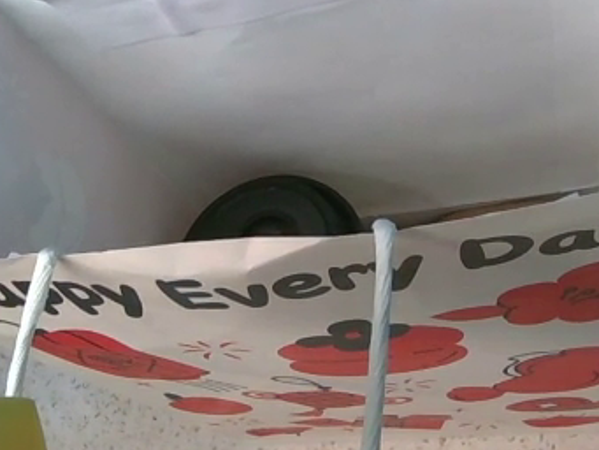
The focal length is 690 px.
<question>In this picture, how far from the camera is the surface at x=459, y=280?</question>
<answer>16.2 centimeters</answer>
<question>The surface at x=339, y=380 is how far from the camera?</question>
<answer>24.0 centimeters</answer>
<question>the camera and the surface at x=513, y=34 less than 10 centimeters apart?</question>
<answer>nope</answer>
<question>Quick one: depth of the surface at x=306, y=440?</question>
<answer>39.5 centimeters</answer>
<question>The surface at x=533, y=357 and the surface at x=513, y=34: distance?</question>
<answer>11.3 centimeters</answer>
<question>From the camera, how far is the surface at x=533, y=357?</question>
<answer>22.0 centimeters</answer>
